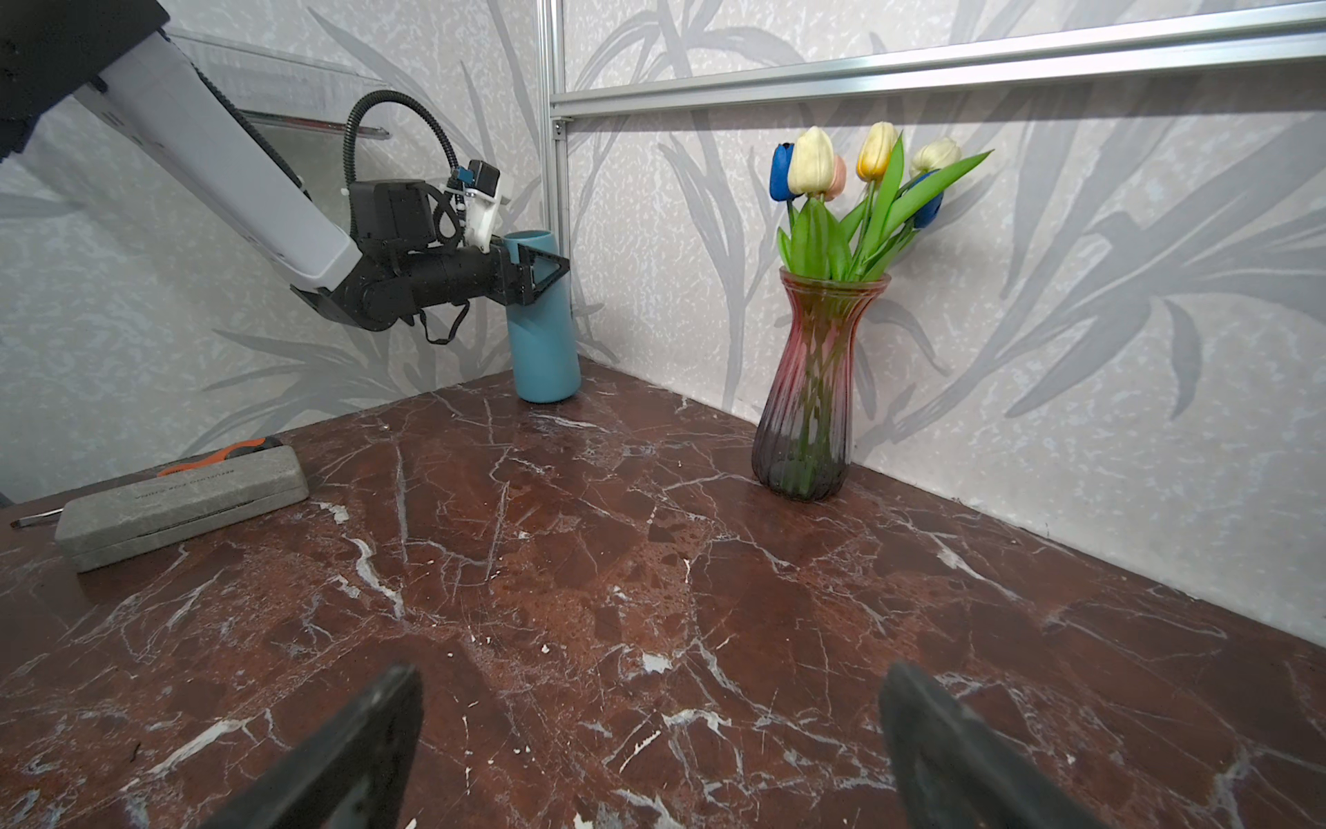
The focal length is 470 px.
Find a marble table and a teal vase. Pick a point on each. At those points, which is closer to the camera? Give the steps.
Marble table: pixel (574, 574), depth ≈ 39.6 cm
Teal vase: pixel (542, 353), depth ≈ 65.0 cm
Depths: 39.6 < 65.0
Answer: marble table
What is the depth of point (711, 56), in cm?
60.7
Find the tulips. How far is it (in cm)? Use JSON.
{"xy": [878, 150], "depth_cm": 41.0}
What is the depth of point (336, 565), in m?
0.395
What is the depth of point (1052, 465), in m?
0.478
